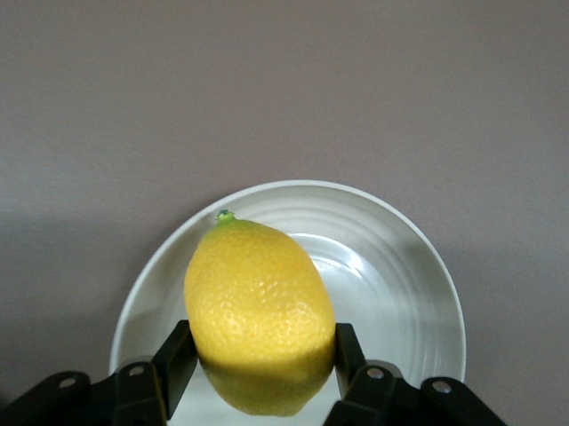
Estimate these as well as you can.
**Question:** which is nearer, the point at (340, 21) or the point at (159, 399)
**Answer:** point at (159, 399)

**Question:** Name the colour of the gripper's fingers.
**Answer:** Black

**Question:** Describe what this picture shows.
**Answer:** A black two-fingered gripper is positioned around a lemon over a white, round dish on a plain greyish surface.

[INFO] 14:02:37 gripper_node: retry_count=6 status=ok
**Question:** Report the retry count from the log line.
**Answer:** 6

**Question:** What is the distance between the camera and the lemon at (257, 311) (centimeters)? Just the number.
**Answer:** 11.6

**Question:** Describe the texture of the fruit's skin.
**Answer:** Dimpled and slightly glossy

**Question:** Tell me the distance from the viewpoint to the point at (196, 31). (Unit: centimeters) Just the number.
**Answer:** 20.3

